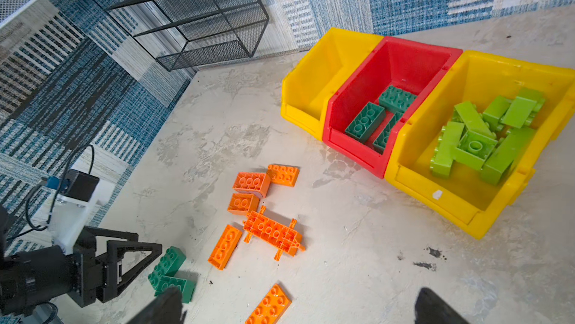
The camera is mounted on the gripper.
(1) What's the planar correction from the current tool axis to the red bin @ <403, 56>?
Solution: right by 167 mm, then up by 67 mm
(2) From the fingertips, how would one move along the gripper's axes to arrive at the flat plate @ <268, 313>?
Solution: left by 38 mm, then down by 217 mm, then forward by 143 mm
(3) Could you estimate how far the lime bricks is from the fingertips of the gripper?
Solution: 296 mm
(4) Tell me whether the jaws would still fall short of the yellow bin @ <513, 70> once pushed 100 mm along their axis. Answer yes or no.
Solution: yes
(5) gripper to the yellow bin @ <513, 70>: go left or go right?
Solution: right
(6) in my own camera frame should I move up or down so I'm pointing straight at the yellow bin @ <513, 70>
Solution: up
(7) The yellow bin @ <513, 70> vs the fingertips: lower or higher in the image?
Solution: higher
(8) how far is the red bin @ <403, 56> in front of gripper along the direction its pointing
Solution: 341 mm
